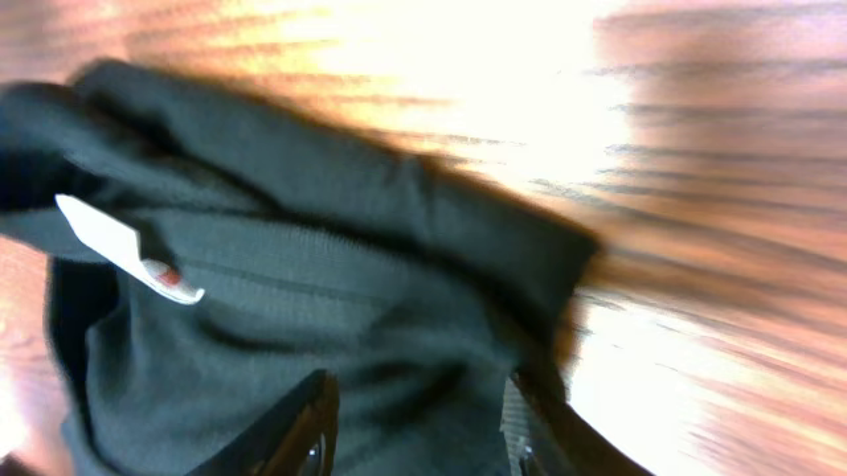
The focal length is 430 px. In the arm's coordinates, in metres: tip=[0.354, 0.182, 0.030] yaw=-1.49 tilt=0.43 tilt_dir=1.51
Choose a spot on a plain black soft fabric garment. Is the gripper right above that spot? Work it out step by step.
Plain black soft fabric garment: at (387, 278)
Going straight down, the gripper lands at: (459, 333)
Offset right in the picture ~ -0.021 m
Offset up in the picture ~ 0.013 m
Picture right, in the arm's axes = (cos(yaw), sin(yaw)) = (cos(-1.49), sin(-1.49)) = (0.081, -0.997)
Picture up, in the arm's axes = (-sin(yaw), cos(yaw)) = (0.997, 0.081)
Move = offset right * picture right + offset up * picture up = -0.021 * (0.081, -0.997) + 0.013 * (0.997, 0.081) = (0.011, 0.022) m
Goal = tip + move = (0.354, 0.182) + (0.011, 0.022) = (0.365, 0.204) m
Distance to move = sqrt(0.011**2 + 0.022**2) = 0.025 m
Lined up (within 0.02 m)? 0.025 >= 0.02, so no
